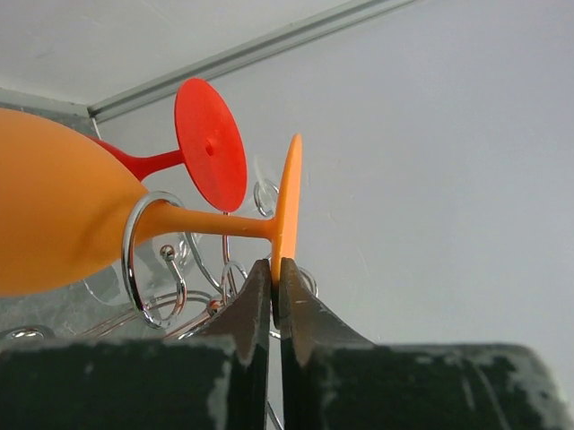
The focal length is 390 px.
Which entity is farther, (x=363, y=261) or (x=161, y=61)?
(x=363, y=261)

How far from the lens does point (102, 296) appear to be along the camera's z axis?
1.879ft

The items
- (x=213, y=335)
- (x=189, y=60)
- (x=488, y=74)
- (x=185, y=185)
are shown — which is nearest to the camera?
(x=213, y=335)

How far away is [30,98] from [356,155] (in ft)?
1.63

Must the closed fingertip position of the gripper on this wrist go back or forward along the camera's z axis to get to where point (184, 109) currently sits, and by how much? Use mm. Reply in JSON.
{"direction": "forward", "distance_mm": 48}

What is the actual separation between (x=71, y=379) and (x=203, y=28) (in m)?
0.59

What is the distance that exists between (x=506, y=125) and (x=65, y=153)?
0.63 m

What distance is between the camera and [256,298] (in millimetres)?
97

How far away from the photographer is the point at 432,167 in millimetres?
625

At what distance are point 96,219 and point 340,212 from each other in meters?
0.54

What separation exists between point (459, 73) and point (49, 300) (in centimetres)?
66.7

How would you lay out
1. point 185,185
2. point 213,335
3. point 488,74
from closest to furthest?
point 213,335, point 488,74, point 185,185

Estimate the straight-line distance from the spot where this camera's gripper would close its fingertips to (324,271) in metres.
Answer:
0.54

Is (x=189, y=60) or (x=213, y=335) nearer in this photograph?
(x=213, y=335)

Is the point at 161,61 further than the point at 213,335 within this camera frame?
Yes

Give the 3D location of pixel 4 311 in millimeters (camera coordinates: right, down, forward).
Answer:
(-313, 107, 421)

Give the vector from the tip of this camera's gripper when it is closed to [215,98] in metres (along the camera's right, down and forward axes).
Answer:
(-0.039, -0.089, 0.081)

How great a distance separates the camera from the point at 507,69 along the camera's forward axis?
1.928 ft

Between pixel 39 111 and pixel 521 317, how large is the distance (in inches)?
31.91

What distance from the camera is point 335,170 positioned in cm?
65.4

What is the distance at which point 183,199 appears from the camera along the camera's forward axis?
27.64 inches

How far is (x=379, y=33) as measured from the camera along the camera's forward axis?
2.016 ft

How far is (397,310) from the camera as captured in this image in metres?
0.67

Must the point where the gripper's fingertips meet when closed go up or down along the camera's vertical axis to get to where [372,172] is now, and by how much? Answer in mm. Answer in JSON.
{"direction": "up", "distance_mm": 90}

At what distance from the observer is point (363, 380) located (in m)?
0.03

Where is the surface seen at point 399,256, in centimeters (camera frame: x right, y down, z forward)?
(18.9, 7.0, 65.3)

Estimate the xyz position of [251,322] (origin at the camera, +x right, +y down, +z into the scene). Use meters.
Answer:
(-0.008, 0.023, 0.083)
